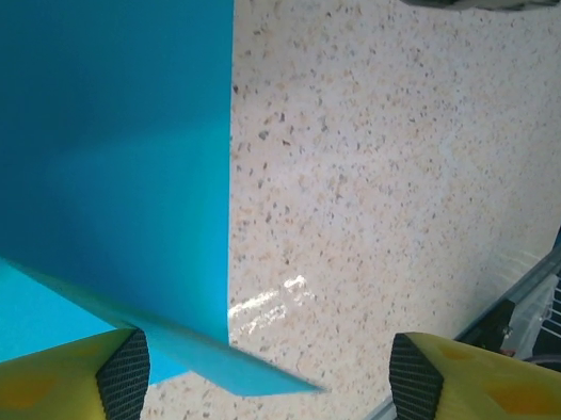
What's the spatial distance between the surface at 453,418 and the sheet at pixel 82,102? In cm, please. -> 10 centimeters.
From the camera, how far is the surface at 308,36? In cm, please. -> 14 centimeters.
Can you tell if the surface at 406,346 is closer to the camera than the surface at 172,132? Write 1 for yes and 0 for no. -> 1
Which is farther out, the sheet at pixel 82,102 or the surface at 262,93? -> The surface at 262,93.
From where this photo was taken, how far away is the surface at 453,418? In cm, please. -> 7 centimeters.
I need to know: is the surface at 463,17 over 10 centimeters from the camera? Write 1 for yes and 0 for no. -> 1
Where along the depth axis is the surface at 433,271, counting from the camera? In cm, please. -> 30 centimeters.
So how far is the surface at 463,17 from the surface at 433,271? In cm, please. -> 17 centimeters.
